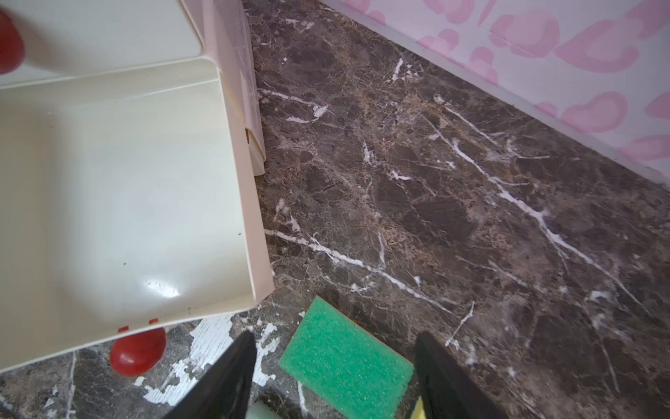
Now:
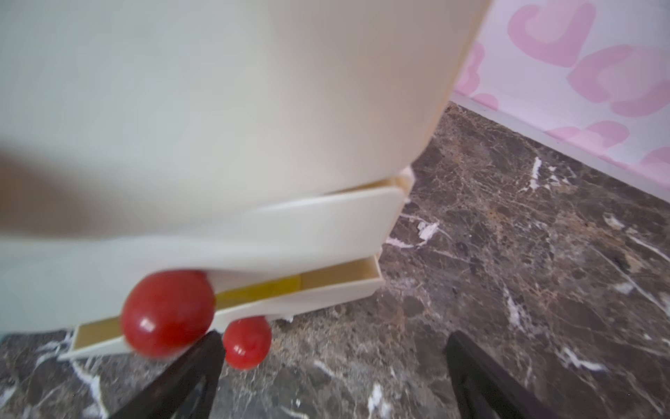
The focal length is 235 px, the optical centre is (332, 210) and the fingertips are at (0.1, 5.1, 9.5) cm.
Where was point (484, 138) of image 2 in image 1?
[367, 45]
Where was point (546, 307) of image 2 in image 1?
[386, 151]
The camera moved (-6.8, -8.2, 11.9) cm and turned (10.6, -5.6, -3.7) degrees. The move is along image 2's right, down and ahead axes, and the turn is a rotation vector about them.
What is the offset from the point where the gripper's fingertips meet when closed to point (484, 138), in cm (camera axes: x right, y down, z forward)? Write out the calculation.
Match in image 1: (367, 45)
Lens distortion: small
With the camera's turn undone = (367, 45) rotated by (-10.6, 5.6, 3.7) degrees = (395, 103)
Shift in x = 395 - 484 = -89 px
Pixels from centre = 395 - 332 = 63 px
Depth = (focal length * move right - pixels from centre * move ahead) / shift = (235 * (-6.8) - 63 * 11.9) / (-89) = (-1598 - 749.7) / (-89) = -2347.7 / (-89) = 26.4 cm
Right of the camera: about 17.1 cm
Down from the camera: about -7.6 cm
From the fingertips = (right, down, depth) - fingertips = (17.1, -7.6, 26.4) - (0.1, 5.1, 9.5) = (17.0, -12.7, 16.9) cm
Between the fingers? no
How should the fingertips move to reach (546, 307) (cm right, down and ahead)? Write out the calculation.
Match in image 1: (386, 151)
Lens distortion: small
With the camera's turn undone = (386, 151) rotated by (-10.6, 5.6, 3.7) degrees = (411, 199)
Shift in x = 411 - 546 = -135 px
Pixels from centre = 411 - 332 = 79 px
Depth = (focal length * move right - pixels from centre * move ahead) / shift = (235 * (-6.8) - 79 * 11.9) / (-135) = (-1598 - 940.1) / (-135) = -2538.1 / (-135) = 18.8 cm
Right of the camera: about 17.2 cm
Down from the camera: about 7.3 cm
From the fingertips = (right, down, depth) - fingertips = (17.2, 7.3, 18.8) - (0.1, 5.1, 9.5) = (17.1, 2.2, 9.3) cm
Between the fingers? no
